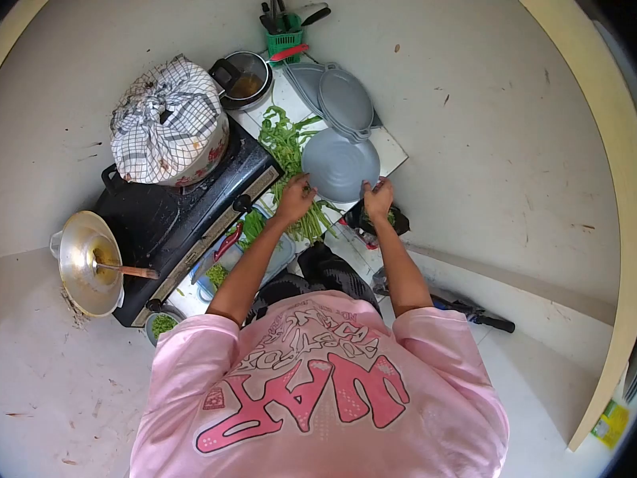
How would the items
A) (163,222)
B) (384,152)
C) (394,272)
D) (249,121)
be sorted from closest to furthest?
(394,272), (163,222), (249,121), (384,152)

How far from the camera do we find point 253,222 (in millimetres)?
679

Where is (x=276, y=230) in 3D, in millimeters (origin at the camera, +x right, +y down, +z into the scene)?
(-89, -19, 513)

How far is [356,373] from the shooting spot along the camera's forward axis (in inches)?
10.50

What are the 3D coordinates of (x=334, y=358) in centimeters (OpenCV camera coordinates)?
(2.3, 15.3, 28.9)

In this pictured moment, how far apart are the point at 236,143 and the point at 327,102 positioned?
0.930ft

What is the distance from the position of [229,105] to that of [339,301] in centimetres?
61.4

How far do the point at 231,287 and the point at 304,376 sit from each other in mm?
214

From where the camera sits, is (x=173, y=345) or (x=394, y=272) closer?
(x=173, y=345)

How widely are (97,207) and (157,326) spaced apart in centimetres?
44.7

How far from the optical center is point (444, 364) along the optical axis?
25.9 cm

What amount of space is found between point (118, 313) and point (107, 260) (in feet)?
0.605

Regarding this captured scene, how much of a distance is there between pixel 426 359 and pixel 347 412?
145 millimetres

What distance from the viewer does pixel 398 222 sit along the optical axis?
1.144m

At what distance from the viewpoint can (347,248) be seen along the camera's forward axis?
1581mm

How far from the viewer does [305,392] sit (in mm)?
221

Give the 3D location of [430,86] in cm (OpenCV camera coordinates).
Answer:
(25.3, -33.7, 42.4)

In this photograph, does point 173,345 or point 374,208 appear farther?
point 374,208

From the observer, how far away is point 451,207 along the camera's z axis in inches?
27.87

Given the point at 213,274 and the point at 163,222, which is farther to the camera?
the point at 213,274

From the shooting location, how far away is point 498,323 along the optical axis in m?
0.758

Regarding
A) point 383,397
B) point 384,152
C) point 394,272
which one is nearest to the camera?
point 383,397

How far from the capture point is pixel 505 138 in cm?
35.6
